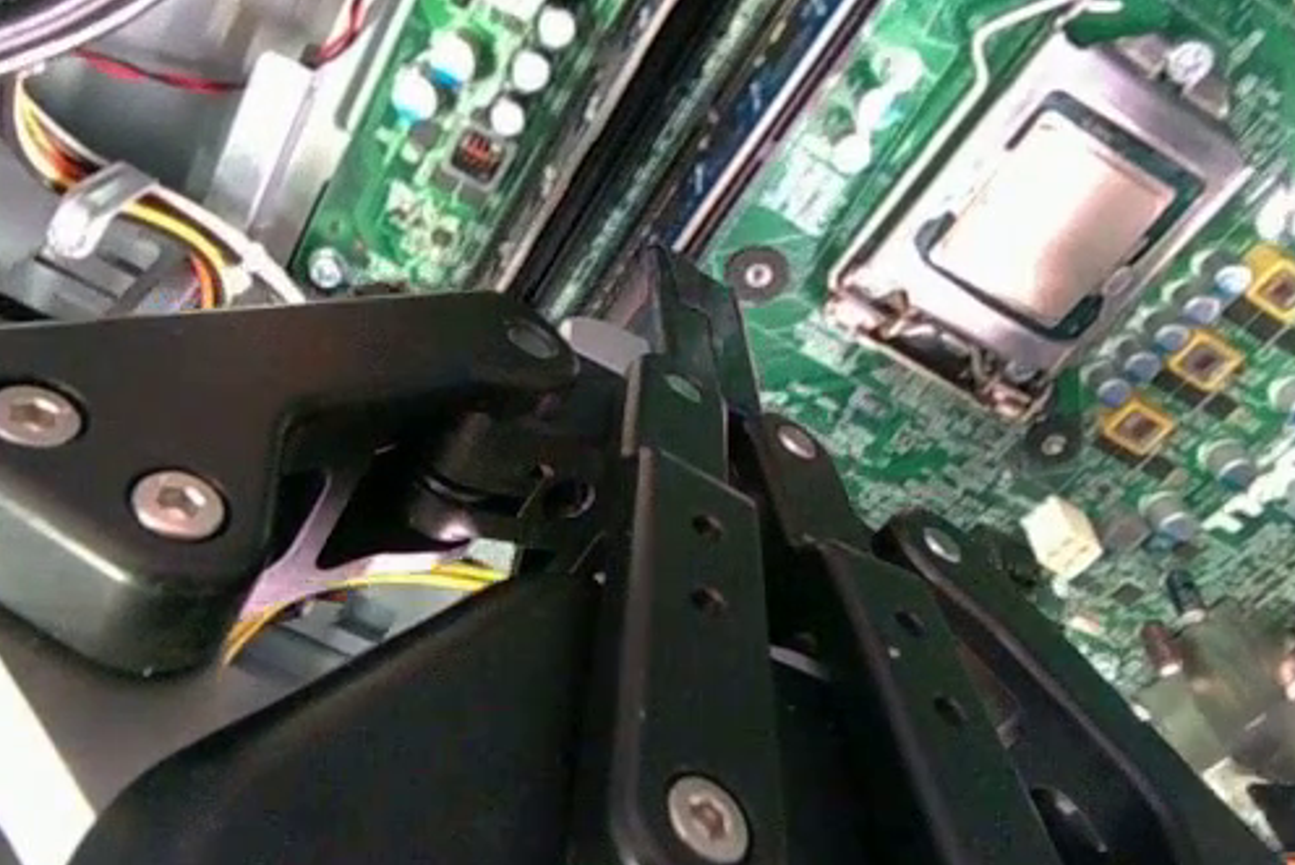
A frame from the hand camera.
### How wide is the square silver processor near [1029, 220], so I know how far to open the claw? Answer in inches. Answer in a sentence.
The estimated width of the square silver processor near [1029, 220] is 2.6 inches.

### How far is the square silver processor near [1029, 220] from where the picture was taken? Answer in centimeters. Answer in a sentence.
From the viewpoint of this photo, the square silver processor near [1029, 220] is 18.6 centimeters away.

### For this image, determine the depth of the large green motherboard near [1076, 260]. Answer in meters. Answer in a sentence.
Measured from the camera, the large green motherboard near [1076, 260] is 0.189 meters away.

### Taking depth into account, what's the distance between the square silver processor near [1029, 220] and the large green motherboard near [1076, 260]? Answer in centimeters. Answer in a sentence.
The distance separating the square silver processor near [1029, 220] and the large green motherboard near [1076, 260] is roughly 1.3 centimeters.

